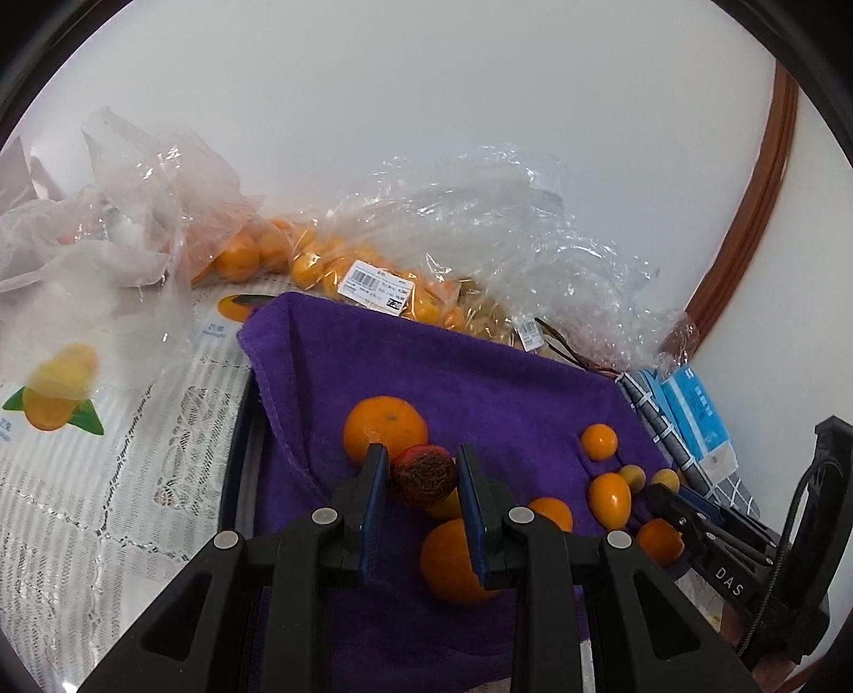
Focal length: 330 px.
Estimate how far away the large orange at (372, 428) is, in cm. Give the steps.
Actual size ≈ 4.2 cm
Edges: (342, 431), (427, 425)
Size in pixels = √((427 - 342)² + (431 - 425)²) = 85 px
Depth = focal length · actual size / size in pixels = 330 · 4.2 / 85 = 16.3 cm
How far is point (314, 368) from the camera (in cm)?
19.1
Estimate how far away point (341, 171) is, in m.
0.288
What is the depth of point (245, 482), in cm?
11.5
